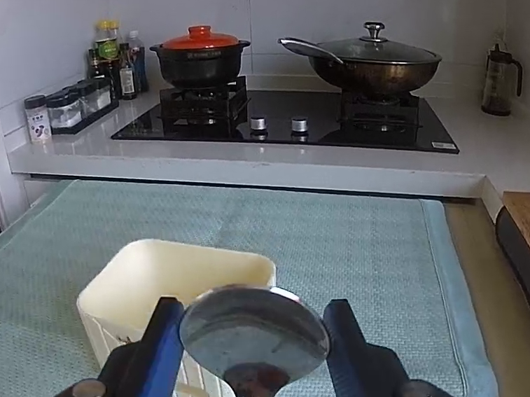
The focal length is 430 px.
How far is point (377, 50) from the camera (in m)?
0.876
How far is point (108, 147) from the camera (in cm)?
89.6
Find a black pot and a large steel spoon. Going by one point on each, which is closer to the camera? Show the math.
Black pot: pixel (197, 68), depth ≈ 98.3 cm
Large steel spoon: pixel (260, 339), depth ≈ 10.4 cm
Depths: 10.4 < 98.3
Closer to the camera: large steel spoon
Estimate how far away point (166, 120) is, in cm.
102.9
